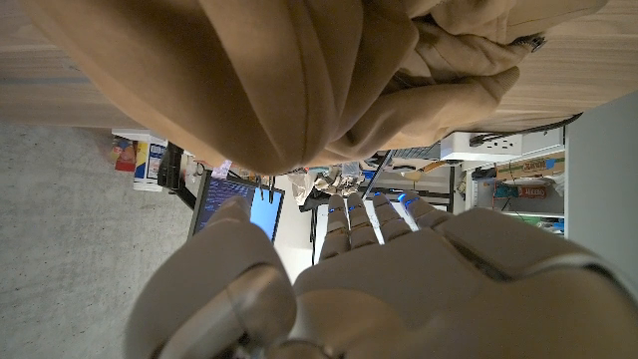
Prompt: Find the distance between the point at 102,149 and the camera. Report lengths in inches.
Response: About 39.1 in

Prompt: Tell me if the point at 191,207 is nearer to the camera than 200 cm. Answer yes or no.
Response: Yes

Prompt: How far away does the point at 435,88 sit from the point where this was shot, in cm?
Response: About 18.4 cm

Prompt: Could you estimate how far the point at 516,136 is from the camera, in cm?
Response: About 47.1 cm

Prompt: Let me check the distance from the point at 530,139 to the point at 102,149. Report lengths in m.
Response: About 2.303 m

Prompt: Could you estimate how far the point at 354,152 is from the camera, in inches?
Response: About 7.2 in

